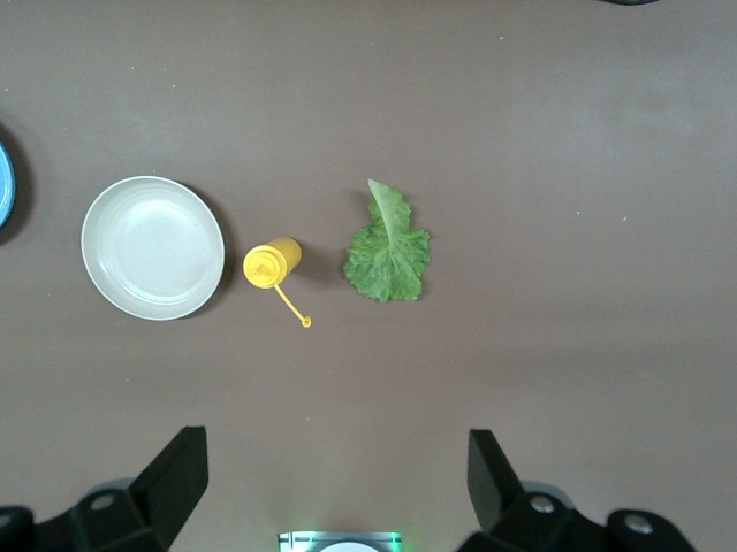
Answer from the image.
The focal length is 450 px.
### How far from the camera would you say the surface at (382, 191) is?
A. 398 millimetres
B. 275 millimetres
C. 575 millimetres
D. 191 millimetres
C

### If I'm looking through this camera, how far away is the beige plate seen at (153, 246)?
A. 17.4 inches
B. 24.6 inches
B

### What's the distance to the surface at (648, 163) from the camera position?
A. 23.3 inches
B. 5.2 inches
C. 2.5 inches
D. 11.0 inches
A

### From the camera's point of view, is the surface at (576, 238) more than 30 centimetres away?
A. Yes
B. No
A

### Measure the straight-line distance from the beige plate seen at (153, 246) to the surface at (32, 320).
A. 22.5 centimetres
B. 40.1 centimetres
A

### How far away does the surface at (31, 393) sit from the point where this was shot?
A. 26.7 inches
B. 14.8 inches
A

